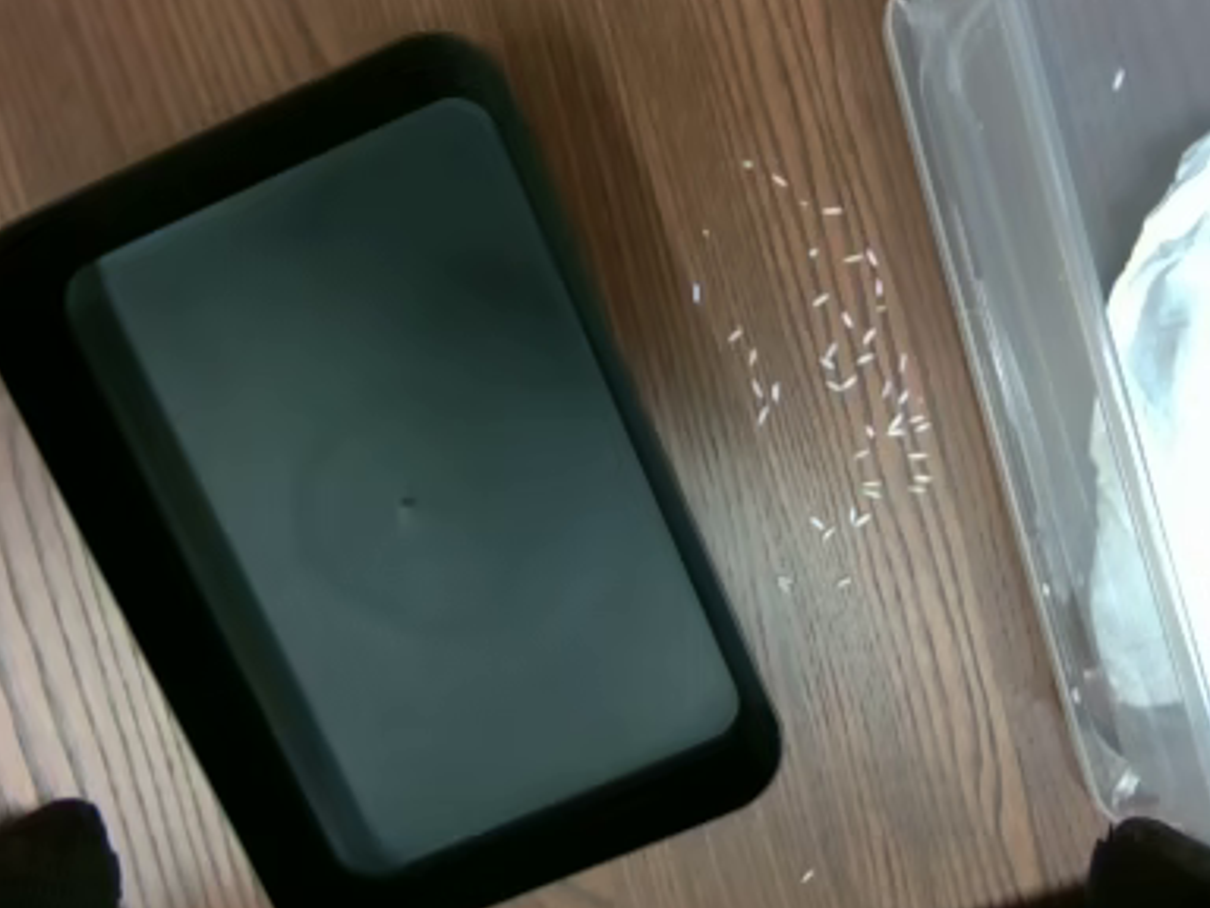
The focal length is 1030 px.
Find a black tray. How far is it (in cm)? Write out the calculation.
Location: (294, 332)
Endpoints: (212, 135), (533, 885)
Apparent size = √((533 − 212)² + (885 − 135)²) = 816 px
True size ≈ 28.7 cm
Distance = focal length × true size / apparent size = 1030 × 28.7 / 816 = 36.2 cm
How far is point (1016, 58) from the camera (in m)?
0.311
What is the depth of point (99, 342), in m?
0.364
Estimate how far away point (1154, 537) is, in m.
0.270
